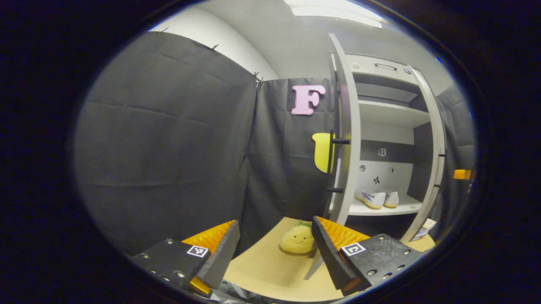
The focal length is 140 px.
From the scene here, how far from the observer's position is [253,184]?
3.630 ft

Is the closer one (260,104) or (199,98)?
(199,98)

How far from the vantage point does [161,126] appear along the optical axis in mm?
486

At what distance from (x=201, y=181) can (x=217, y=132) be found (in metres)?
0.37

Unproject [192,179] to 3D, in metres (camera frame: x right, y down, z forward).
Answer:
(-0.455, 0.172, 0.670)

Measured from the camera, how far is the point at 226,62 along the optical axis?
2.586 feet

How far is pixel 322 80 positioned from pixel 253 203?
1327 mm

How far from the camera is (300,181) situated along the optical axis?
0.96 metres

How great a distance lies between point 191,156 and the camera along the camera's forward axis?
66.3 cm

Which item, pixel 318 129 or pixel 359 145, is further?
pixel 318 129

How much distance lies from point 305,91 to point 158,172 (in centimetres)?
115.0

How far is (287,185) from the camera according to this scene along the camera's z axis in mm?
1004

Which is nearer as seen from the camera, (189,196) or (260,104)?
(189,196)

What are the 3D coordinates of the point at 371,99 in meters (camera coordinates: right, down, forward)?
(0.637, -0.383, 0.617)

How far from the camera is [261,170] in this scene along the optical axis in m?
1.07

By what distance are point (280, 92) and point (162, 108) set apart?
88.8 cm

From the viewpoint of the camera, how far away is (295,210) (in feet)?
3.23
